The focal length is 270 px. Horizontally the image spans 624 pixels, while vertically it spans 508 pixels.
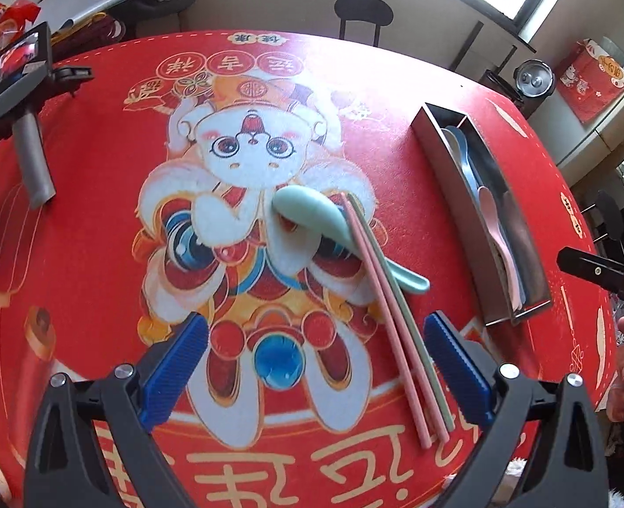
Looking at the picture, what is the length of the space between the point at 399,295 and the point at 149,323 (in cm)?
18.9

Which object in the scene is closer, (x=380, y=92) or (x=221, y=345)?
(x=221, y=345)

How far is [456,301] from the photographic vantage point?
0.747 feet

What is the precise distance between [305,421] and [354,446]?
0.140ft

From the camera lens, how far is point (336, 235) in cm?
21.2

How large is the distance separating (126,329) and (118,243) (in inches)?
2.75

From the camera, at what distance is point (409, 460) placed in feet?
0.53

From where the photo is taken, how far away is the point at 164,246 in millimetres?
189

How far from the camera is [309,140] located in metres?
0.27

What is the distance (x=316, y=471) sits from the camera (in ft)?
0.49

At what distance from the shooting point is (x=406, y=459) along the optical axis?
0.530 ft

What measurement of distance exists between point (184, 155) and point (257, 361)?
0.19 meters

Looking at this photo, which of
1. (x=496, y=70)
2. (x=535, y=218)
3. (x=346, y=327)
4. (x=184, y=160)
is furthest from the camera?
(x=496, y=70)

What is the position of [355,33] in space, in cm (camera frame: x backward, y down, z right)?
(-92.7, -100.4, 19.6)

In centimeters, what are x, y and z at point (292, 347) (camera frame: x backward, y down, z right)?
(-18.3, 6.6, -1.4)

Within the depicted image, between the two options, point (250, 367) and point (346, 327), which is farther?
point (346, 327)

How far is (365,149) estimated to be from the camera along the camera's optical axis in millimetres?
279

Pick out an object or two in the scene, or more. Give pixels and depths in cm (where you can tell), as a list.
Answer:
- mint green spoon [312,215]: 20.9 cm
- small stand [18,85]
